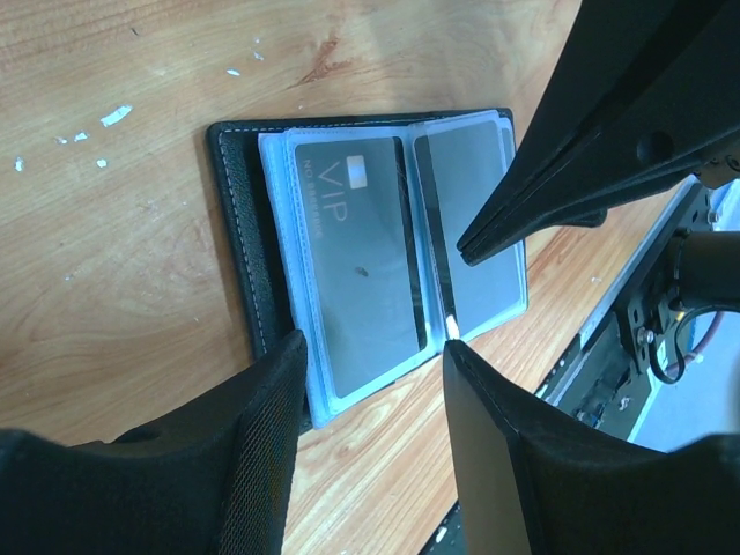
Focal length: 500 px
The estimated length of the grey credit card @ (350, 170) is 8.5 cm.
